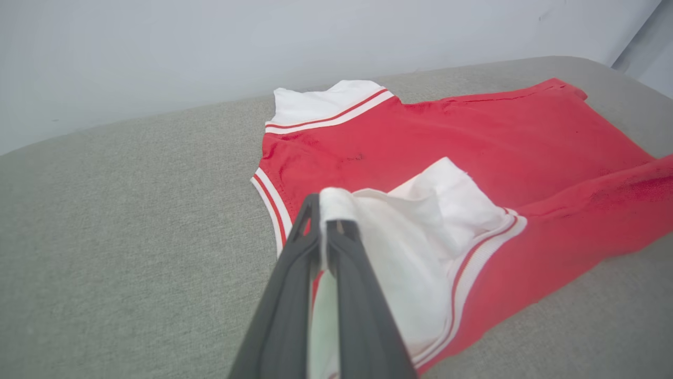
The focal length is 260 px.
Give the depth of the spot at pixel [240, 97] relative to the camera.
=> 20in
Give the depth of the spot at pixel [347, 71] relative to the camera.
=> 22in
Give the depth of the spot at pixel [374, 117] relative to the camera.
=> 12in
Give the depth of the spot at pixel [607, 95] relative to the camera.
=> 15in
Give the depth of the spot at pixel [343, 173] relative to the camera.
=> 10in
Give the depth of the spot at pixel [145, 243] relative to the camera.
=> 8in
